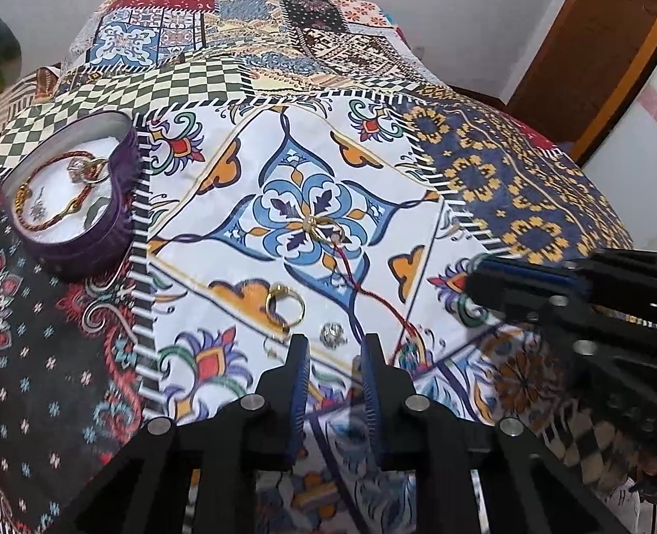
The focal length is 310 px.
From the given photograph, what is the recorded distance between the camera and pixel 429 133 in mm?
235

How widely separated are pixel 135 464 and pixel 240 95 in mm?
229

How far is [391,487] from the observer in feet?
0.339

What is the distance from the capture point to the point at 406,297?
165 mm

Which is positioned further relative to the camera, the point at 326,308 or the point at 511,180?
the point at 511,180

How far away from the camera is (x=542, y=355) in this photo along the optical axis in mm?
128

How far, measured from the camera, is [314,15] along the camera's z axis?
1.670 feet

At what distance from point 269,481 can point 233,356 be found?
5.6cm

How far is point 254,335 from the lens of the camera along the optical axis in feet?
0.445

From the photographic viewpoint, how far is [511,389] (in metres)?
0.125

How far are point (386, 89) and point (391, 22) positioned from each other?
595mm

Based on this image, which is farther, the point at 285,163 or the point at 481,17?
the point at 481,17

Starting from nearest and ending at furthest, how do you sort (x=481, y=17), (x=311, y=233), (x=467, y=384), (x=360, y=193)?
(x=467, y=384), (x=311, y=233), (x=360, y=193), (x=481, y=17)

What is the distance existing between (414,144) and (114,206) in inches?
8.31

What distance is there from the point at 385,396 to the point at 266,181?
0.467 feet

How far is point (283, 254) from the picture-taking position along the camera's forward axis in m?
0.163

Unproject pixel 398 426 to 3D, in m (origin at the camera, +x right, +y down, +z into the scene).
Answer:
(0.018, 0.042, 0.072)

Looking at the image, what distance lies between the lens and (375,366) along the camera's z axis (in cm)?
9.9

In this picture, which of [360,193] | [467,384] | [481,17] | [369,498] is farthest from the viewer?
[481,17]

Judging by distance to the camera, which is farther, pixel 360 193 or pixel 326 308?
pixel 360 193

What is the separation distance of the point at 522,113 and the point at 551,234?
207.8 cm

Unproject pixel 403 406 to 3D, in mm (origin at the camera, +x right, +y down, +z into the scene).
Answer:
(20, 38, 76)

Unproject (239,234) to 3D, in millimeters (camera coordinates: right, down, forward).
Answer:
(-49, -18, 166)
